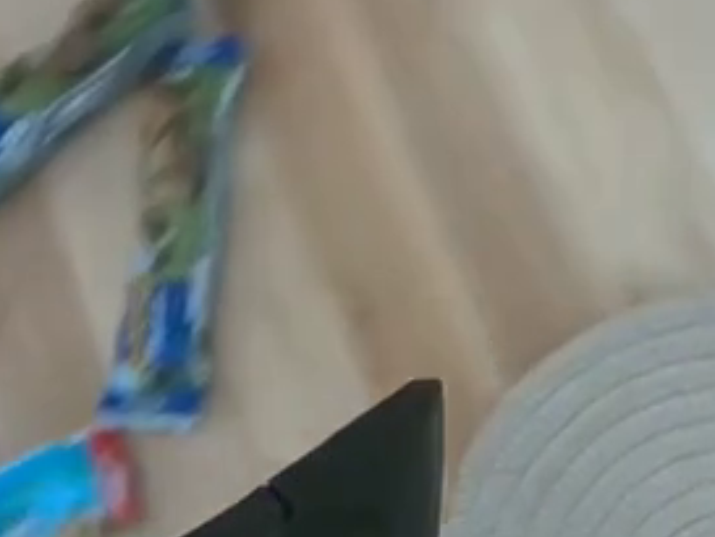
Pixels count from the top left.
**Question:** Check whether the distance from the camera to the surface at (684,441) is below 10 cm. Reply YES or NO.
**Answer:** NO.

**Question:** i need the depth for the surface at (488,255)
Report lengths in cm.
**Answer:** I'd estimate 27.7 cm.

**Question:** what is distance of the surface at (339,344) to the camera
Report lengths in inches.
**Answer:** Its depth is about 11.5 in.

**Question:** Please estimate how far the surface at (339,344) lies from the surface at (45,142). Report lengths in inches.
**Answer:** Around 5.2 in.

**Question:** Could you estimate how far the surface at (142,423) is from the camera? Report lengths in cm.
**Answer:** The surface at (142,423) sits about 30.2 cm away.

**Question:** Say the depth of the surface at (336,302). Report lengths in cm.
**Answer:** The camera is 29.4 cm from the surface at (336,302).

